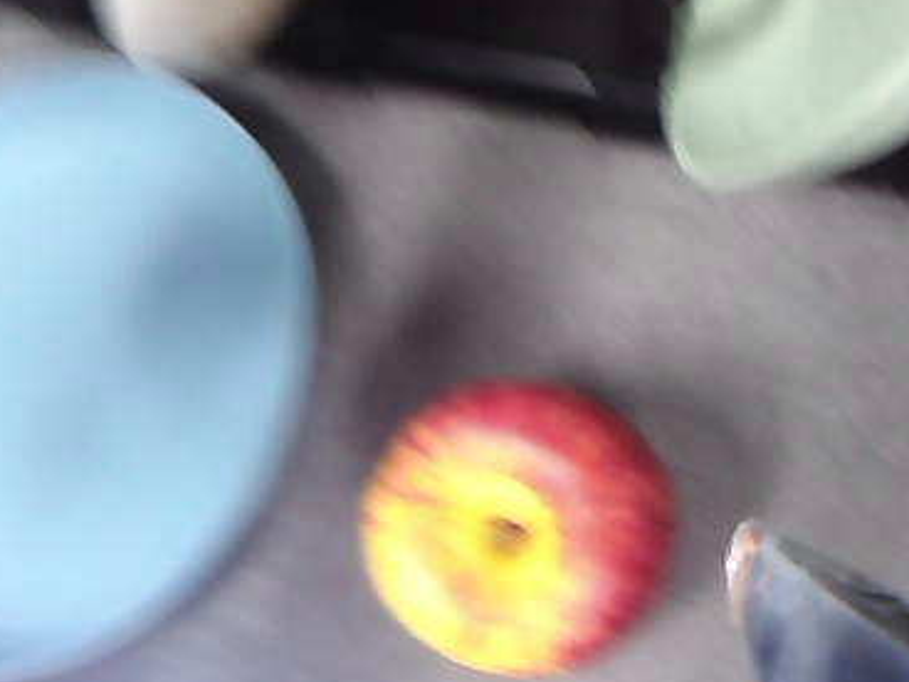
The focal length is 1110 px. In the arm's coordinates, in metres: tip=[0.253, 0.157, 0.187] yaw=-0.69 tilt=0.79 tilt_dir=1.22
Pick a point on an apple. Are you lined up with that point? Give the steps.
Apple: pixel (517, 510)
Where the gripper would land if it went straight down: (530, 652)
Offset right in the picture: about -0.001 m
Offset up in the picture: about 0.029 m
Picture right, in the arm's axes = (cos(yaw), sin(yaw)) = (cos(-0.69), sin(-0.69)) = (0.771, -0.637)
Picture up, in the arm's axes = (-sin(yaw), cos(yaw)) = (0.637, 0.771)
Move = offset right * picture right + offset up * picture up = -0.001 * (0.771, -0.637) + 0.029 * (0.637, 0.771) = (0.018, 0.023) m
Goal = tip + move = (0.253, 0.157) + (0.018, 0.023) = (0.271, 0.180) m
Length of the move = sqrt(0.018^2 + 0.023^2) = 0.029 m
Lined up (within 0.02 m)? 0.029 >= 0.02, so no
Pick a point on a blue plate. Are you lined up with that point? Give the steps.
Blue plate: pixel (55, 354)
Where the gripper would land if it went straight down: (530, 652)
Offset right in the picture: about -0.162 m
Offset up in the picture: about 0.104 m
Picture right, in the arm's axes = (cos(yaw), sin(yaw)) = (cos(-0.69), sin(-0.69)) = (0.771, -0.637)
Picture up, in the arm's axes = (-sin(yaw), cos(yaw)) = (0.637, 0.771)
Move = offset right * picture right + offset up * picture up = -0.162 * (0.771, -0.637) + 0.104 * (0.637, 0.771) = (-0.059, 0.183) m
Goal = tip + move = (0.253, 0.157) + (-0.059, 0.183) = (0.194, 0.340) m
Length of the move = sqrt((-0.059)^2 + 0.183^2) = 0.192 m
Lined up (within 0.02 m)? 0.192 >= 0.02, so no
